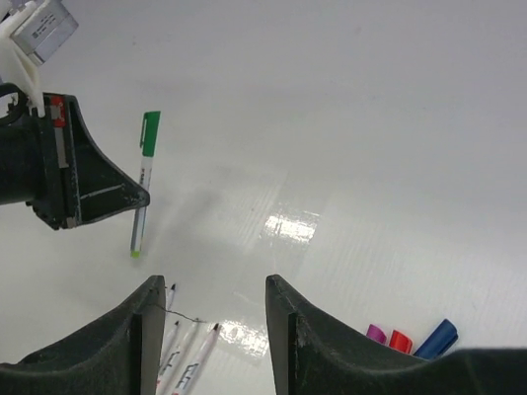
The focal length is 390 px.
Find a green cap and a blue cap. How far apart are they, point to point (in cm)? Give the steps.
Green cap: pixel (150, 118), depth ≈ 34.4 cm
Blue cap: pixel (444, 336), depth ≈ 27.2 cm
Offset in the image plane ≈ 28.3 cm
Depth offset = 34.4 − 27.2 = 7.2 cm
Total distance = √(offset in the image plane² + depth offset²) = √(28.3² + 7.2²) = 29.2 cm
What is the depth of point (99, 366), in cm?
6.7
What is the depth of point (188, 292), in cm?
36.8
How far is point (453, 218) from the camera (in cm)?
30.8
